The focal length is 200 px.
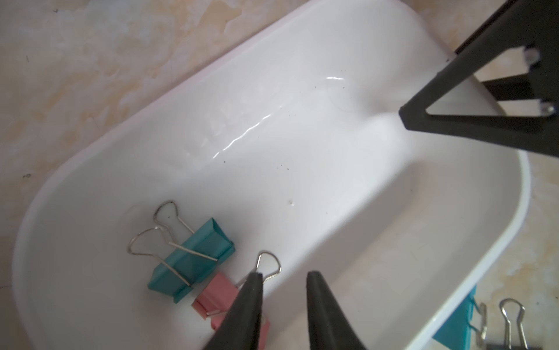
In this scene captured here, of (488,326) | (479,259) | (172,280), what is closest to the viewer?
(479,259)

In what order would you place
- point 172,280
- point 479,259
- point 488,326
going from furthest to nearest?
point 488,326 → point 172,280 → point 479,259

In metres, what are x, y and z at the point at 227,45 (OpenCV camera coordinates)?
(-0.050, -0.109, 0.179)

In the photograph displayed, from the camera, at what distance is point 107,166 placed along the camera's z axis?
0.339ft

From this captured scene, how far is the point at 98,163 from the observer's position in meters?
0.099

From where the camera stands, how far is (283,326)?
0.144 m

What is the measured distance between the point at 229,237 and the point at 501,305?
0.741 feet

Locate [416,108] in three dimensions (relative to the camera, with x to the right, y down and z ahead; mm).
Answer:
(84, -38, 123)

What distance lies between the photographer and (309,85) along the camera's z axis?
169 millimetres

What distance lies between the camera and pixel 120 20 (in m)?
0.175

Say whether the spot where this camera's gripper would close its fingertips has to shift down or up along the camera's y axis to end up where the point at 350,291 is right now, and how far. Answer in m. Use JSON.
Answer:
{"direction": "down", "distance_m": 0.028}

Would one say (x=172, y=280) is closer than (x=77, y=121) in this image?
Yes

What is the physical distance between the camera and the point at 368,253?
0.501 feet

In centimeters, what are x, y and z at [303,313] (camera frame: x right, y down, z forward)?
(1.6, 9.8, 14.5)

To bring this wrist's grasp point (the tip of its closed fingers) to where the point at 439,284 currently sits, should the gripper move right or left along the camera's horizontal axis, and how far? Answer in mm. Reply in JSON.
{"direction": "right", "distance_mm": 82}

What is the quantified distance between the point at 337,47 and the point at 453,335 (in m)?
0.208

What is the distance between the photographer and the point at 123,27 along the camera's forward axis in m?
0.175

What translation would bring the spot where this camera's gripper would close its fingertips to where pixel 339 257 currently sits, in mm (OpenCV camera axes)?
(44, 11, 57)

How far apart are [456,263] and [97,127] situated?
0.262 metres

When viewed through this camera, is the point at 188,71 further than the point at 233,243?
Yes

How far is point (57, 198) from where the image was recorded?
9.0cm

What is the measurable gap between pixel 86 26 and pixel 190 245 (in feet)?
0.667

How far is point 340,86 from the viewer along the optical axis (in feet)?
0.570

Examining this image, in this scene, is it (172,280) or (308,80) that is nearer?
(172,280)

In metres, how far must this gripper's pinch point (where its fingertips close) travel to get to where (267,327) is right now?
0.071

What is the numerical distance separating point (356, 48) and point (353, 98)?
1.45 inches

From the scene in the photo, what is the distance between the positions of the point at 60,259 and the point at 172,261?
0.178ft
